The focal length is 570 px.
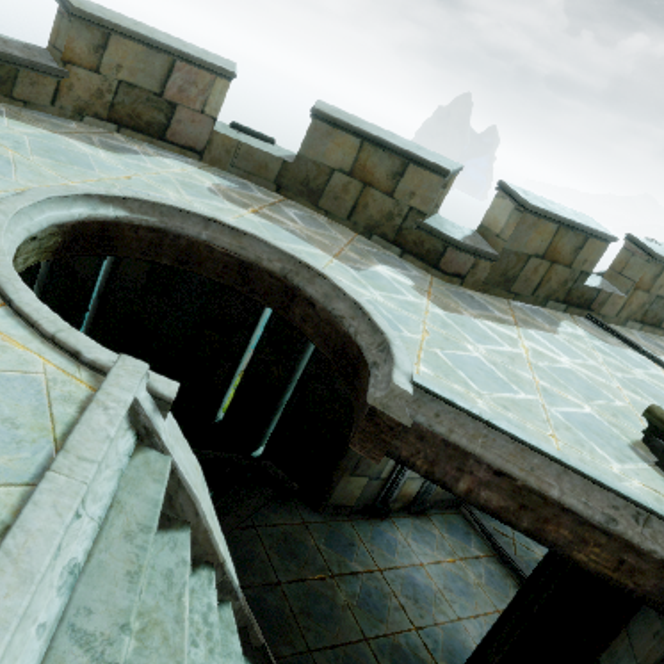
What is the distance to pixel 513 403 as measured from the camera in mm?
5389

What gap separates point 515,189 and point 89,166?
19.1 feet

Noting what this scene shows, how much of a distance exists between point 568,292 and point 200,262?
641cm

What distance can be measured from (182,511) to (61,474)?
0.97 meters

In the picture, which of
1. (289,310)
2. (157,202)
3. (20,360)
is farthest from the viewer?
(289,310)

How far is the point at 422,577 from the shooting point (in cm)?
994

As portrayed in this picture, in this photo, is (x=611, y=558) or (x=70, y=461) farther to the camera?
(x=611, y=558)

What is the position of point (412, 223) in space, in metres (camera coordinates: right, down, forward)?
(1.13, -1.63, 8.27)

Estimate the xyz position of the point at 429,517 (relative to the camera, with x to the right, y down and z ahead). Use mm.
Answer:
(1729, 3305, 11403)

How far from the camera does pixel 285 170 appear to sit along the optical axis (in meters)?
8.51

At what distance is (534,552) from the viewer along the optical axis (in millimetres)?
12048

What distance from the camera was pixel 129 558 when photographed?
240 cm

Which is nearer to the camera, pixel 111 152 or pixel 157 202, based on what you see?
pixel 157 202

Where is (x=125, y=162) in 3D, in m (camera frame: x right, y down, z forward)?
(-2.55, -2.10, 6.57)

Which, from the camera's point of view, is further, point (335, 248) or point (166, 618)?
point (335, 248)

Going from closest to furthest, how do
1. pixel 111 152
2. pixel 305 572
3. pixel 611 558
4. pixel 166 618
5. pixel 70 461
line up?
1. pixel 70 461
2. pixel 166 618
3. pixel 611 558
4. pixel 111 152
5. pixel 305 572

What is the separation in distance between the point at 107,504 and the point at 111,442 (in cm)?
29

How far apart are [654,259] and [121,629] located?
35.1 feet

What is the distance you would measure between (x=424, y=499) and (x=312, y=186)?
6.21m

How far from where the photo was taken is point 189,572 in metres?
2.92

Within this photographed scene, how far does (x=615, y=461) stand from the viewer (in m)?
5.26

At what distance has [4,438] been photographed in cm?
237

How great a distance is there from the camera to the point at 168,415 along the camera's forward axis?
3.15m
